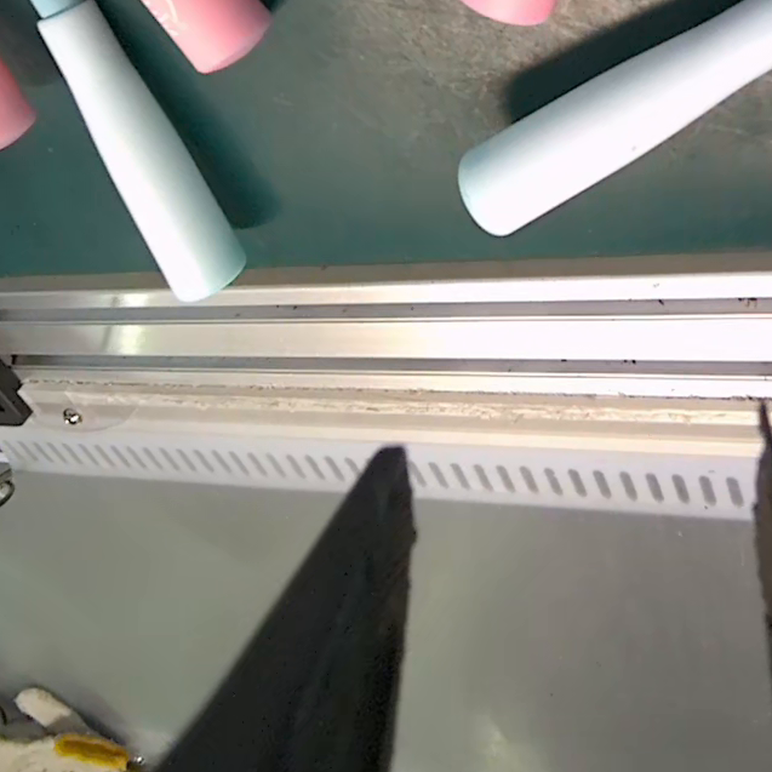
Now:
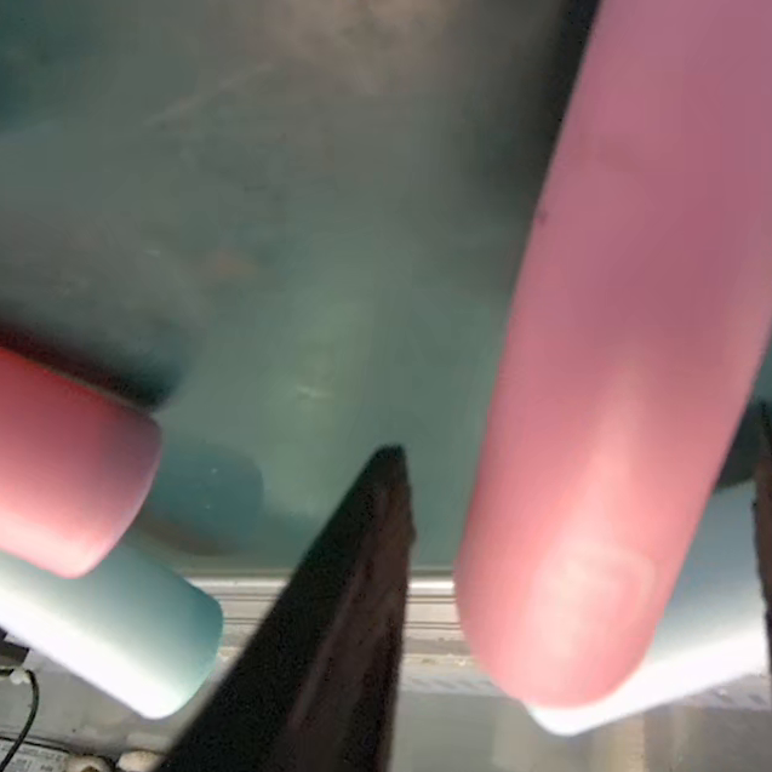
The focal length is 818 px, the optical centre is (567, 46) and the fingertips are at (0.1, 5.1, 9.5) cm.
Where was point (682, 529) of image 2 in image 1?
out of view
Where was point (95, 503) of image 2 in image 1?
[234, 20]
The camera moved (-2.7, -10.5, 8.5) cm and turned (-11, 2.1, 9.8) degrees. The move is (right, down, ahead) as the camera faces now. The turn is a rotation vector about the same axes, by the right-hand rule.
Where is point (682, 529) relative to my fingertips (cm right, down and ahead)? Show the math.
Match in image 1: out of view, so can't triangulate
Depth ≈ 7.7 cm
Right of the camera ≈ 1.1 cm
Down from the camera ≈ 4.3 cm
Offset = (right, down, depth) - fingertips = (1.1, 4.3, 7.7) - (0.1, 5.1, 9.5) = (1.0, -0.8, -1.8) cm
Between the fingers? maybe
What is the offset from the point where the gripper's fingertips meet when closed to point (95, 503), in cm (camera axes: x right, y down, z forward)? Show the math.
Match in image 1: (234, 20)
Lens distortion: small
Without the rotation = (234, 20) rotated by (11, -2.1, -9.8) degrees = (179, -79)
Parallax in y = -79 - 503 = -582 px
Pixels from centre = -79 - 46 = -125 px
Depth = (focal length * move down - pixels from centre * move ahead) / parallax = (818 * (-10.5) - (-125) * 8.5) / (-582) = (-8589 - (-1062.5)) / (-582) = -7526.5 / (-582) = 12.9 cm
Right of the camera ≈ -7.5 cm
Down from the camera ≈ 6.7 cm
Offset = (right, down, depth) - fingertips = (-7.5, 6.7, 12.9) - (0.1, 5.1, 9.5) = (-7.6, 1.6, 3.4) cm
Between the fingers? no
